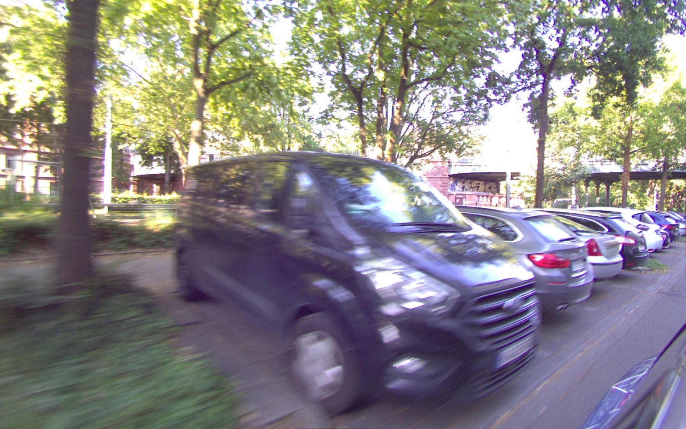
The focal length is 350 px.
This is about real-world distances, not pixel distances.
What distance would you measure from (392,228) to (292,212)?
2.54ft

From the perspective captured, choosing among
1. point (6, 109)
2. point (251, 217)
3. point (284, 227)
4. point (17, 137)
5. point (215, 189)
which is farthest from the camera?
point (17, 137)

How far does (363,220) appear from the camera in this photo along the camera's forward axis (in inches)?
98.5

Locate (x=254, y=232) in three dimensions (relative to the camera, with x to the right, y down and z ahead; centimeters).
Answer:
(-79, 20, 334)

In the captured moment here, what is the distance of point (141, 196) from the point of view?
30.3 ft

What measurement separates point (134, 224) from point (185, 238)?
6301mm

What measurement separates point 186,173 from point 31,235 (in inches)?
191

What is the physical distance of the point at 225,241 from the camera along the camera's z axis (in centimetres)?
383

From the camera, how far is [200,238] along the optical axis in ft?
14.8

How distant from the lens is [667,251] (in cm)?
1254

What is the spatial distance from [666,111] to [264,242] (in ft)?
74.8

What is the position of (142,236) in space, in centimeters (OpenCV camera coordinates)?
(-489, 62, 887)

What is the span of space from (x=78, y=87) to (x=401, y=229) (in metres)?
3.42

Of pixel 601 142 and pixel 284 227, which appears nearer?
pixel 284 227

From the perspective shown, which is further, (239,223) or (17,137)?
(17,137)

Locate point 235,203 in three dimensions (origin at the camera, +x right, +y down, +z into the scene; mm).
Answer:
(-1091, -72, 3761)

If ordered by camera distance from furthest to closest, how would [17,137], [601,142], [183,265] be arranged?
[17,137] → [601,142] → [183,265]

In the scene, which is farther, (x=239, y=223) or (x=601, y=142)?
(x=601, y=142)

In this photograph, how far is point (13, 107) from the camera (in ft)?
87.6

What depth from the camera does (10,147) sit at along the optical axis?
3925cm

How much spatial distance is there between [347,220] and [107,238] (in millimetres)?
8168

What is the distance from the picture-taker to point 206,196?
4.49 metres

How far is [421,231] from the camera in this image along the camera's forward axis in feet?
8.87
